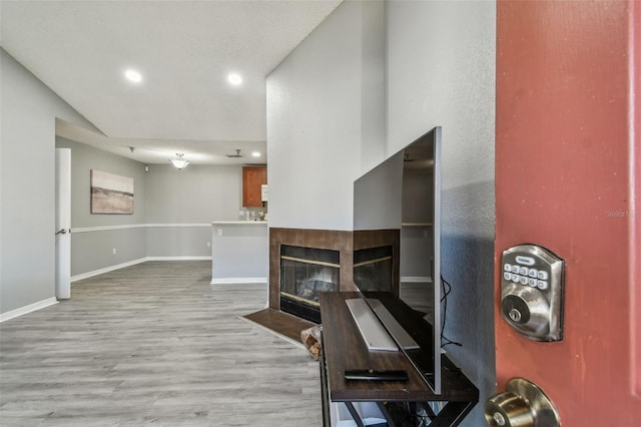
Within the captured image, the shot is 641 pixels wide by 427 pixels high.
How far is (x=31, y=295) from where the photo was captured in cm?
312

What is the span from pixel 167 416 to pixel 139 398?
295 millimetres

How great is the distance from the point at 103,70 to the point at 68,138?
2.13 m

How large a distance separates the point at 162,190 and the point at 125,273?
223cm

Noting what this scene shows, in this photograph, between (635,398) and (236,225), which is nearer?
(635,398)

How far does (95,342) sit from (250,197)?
421cm

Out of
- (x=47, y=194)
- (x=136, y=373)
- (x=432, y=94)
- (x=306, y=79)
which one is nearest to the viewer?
(x=432, y=94)

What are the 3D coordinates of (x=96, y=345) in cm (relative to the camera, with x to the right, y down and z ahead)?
(-196, 115, 234)

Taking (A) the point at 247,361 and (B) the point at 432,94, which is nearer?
(B) the point at 432,94

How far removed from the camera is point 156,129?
4.15 meters

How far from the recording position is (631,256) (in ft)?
0.82

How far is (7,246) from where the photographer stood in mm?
2861

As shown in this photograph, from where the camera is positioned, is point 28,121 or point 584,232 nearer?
point 584,232

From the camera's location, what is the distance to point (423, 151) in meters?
0.77

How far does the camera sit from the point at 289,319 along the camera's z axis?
2783 millimetres

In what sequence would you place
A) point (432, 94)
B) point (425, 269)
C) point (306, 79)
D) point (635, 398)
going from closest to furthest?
point (635, 398)
point (425, 269)
point (432, 94)
point (306, 79)

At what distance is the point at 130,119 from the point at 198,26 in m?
2.20

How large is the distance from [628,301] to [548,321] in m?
0.08

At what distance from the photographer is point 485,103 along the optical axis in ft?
2.87

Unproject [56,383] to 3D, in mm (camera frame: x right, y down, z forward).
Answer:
(-1800, 1158, 1821)

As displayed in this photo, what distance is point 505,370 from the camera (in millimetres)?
382

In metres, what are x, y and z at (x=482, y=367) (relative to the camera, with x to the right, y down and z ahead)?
(0.52, 0.49, 0.85)

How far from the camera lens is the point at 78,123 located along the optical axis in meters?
3.74
